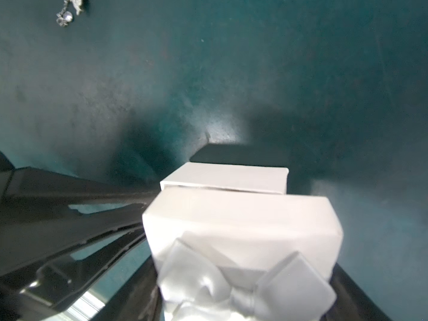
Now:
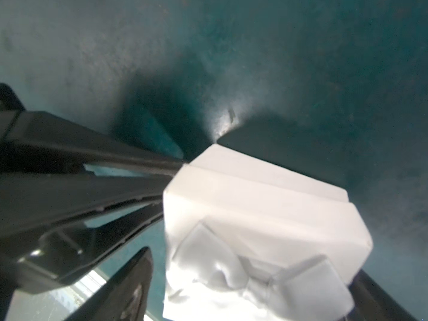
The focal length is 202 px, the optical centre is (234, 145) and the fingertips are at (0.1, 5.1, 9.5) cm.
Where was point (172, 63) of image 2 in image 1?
[159, 101]
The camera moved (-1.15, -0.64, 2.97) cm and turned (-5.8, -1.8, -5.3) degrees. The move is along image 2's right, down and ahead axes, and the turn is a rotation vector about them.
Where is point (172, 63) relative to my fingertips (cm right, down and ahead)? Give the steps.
Same point in image 1: (159, 101)
Lens distortion: small, but non-square pixels can throw off triangulation
Depth ≈ 11.0 cm
Right of the camera ≈ -3.4 cm
Down from the camera ≈ -4.2 cm
Offset = (right, down, depth) − fingertips = (-3.4, -4.2, 11.0) − (0.1, 5.1, 9.5) = (-3.5, -9.3, 1.5) cm
Between the fingers? no
